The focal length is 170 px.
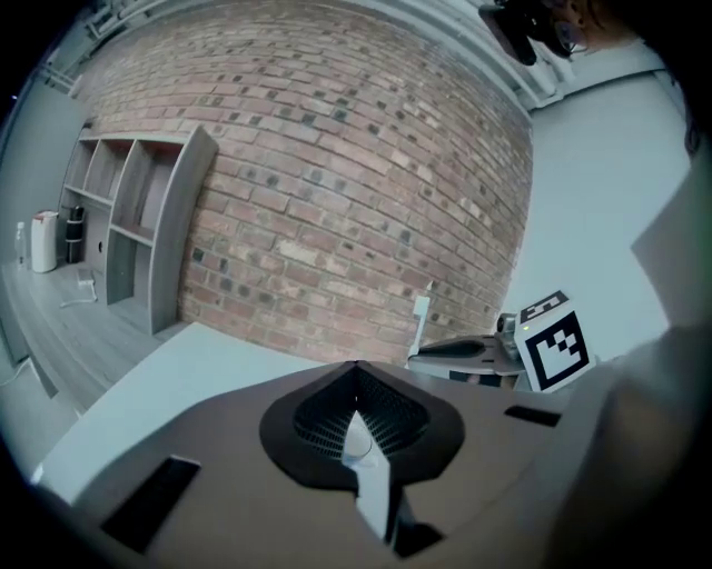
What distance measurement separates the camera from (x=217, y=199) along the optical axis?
15.31 inches

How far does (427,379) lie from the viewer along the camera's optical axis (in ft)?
0.235

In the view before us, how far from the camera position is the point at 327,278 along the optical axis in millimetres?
509

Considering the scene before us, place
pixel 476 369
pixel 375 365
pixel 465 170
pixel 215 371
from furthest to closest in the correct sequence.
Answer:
pixel 465 170 → pixel 215 371 → pixel 476 369 → pixel 375 365

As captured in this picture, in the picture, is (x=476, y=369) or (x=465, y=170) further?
(x=465, y=170)

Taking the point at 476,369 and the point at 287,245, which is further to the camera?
the point at 287,245

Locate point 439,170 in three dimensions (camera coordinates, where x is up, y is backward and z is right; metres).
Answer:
(0.406, -0.503, 0.308)

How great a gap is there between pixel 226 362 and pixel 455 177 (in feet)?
3.218

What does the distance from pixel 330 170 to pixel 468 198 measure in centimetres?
53.2

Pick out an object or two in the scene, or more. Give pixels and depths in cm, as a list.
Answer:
- toothbrush (421, 312): 19.5 cm

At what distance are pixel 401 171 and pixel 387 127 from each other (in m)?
0.167

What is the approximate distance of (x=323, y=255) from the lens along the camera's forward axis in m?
0.492

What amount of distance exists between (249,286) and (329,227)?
0.302m

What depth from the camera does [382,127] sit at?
1.420 ft

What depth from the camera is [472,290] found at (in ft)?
2.112

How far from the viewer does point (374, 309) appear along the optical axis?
564mm

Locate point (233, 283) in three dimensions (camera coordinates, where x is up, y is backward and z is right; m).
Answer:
(-0.004, -0.452, -0.373)

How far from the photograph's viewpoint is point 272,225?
443 millimetres
